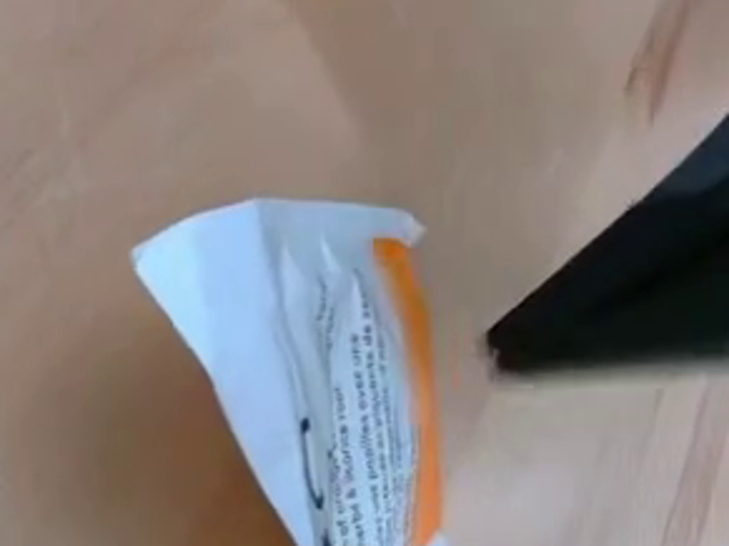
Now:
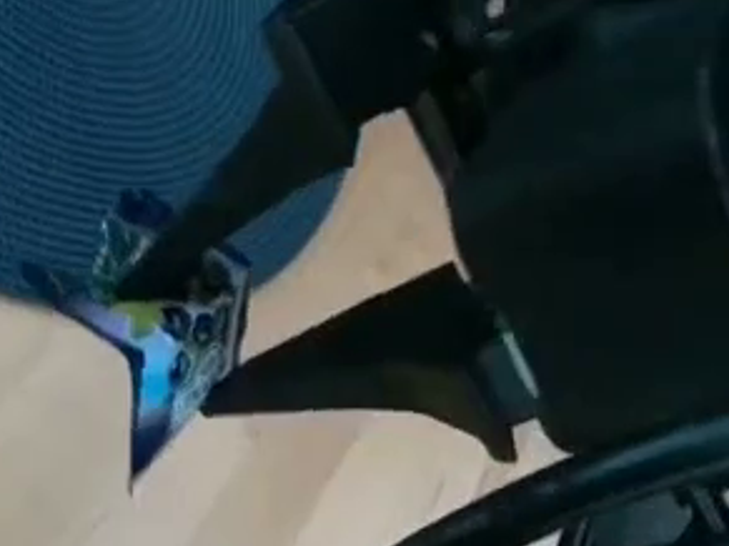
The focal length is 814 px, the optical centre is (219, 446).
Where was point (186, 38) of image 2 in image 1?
out of view
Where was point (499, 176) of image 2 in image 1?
moved
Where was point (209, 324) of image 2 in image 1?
moved
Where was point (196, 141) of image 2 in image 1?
out of view
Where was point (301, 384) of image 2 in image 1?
moved
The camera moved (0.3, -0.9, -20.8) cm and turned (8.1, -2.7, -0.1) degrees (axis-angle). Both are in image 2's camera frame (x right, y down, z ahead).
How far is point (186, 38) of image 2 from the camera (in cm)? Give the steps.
In image 1: out of view, so can't triangulate
Depth ≈ 34.3 cm
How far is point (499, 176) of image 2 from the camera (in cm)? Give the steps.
In image 1: it moved, so can't triangulate
Depth ≈ 11.4 cm
